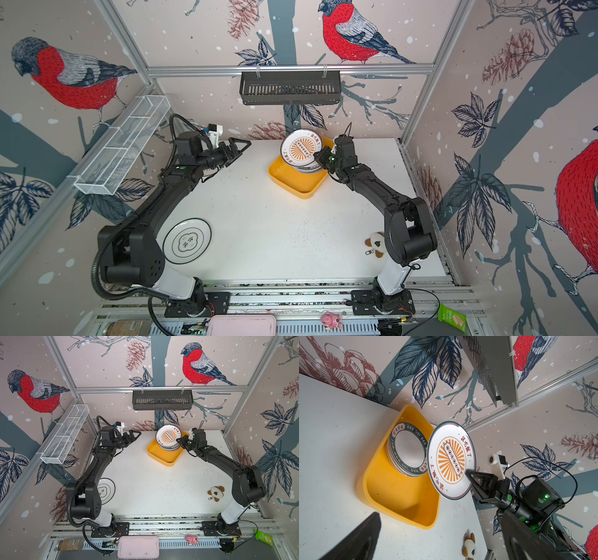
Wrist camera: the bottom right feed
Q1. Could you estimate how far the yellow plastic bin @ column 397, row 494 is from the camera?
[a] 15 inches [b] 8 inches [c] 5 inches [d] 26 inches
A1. [a]

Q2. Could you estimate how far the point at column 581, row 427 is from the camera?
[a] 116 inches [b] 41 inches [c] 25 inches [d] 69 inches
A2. [c]

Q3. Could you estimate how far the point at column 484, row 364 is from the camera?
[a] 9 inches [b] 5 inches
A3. [a]

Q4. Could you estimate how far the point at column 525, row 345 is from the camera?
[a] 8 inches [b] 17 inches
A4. [b]

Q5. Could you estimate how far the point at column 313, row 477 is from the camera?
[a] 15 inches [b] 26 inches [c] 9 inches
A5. [c]

